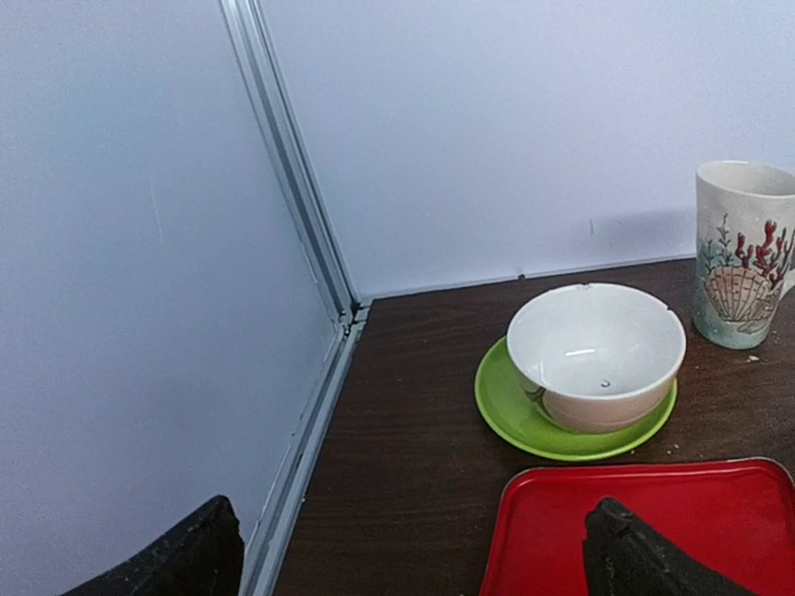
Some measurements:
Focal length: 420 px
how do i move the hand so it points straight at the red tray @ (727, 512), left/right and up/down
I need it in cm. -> 18.6 cm right, 9.4 cm down
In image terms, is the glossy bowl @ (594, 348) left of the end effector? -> no
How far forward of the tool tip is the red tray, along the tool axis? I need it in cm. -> about 5.0 cm
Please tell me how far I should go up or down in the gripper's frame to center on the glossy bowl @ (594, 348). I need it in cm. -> 6.0 cm down
